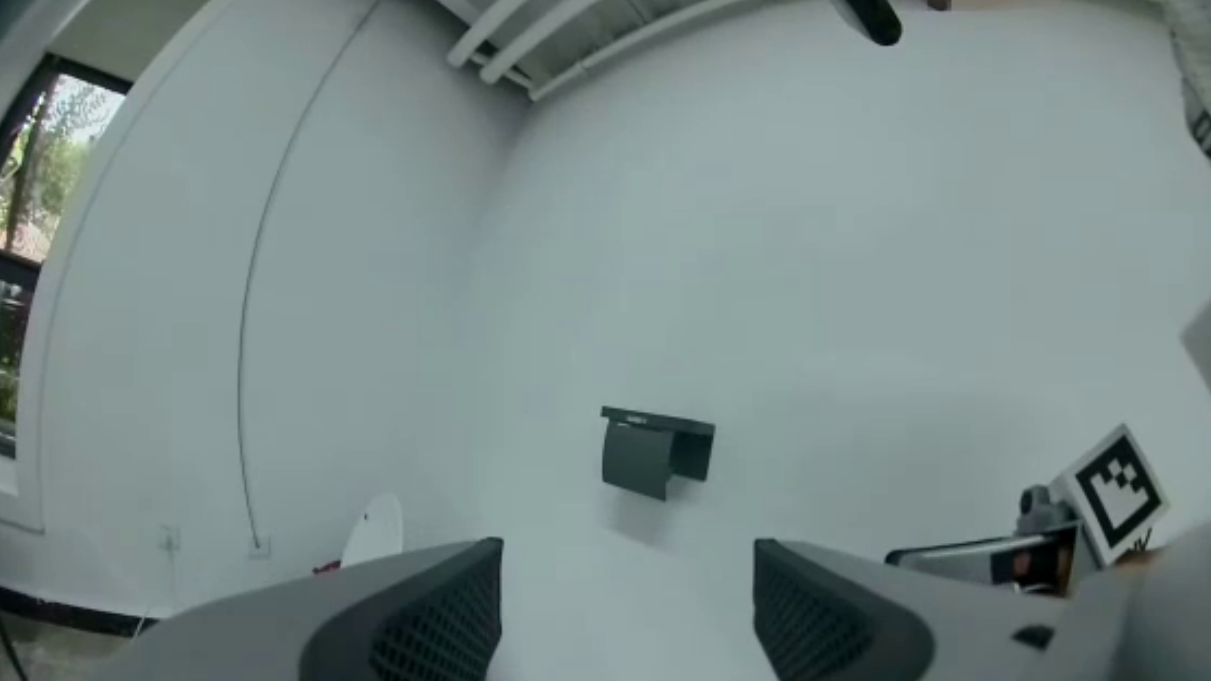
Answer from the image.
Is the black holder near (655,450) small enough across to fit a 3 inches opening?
No.
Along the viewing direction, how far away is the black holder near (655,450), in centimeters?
About 50.1 centimeters.
